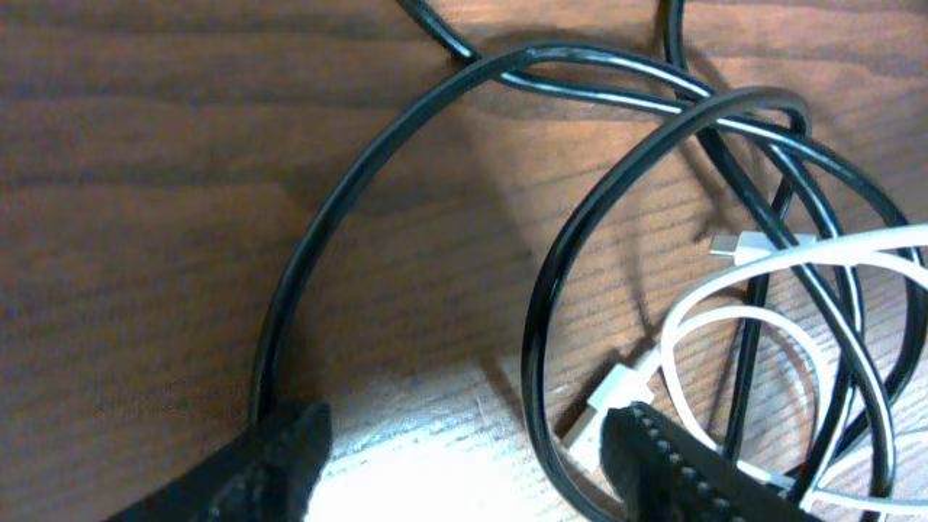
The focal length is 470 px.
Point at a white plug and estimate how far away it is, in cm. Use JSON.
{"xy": [624, 386], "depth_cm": 11.9}
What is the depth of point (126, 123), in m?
0.083
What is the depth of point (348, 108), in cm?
9.6
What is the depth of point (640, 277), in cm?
12.6
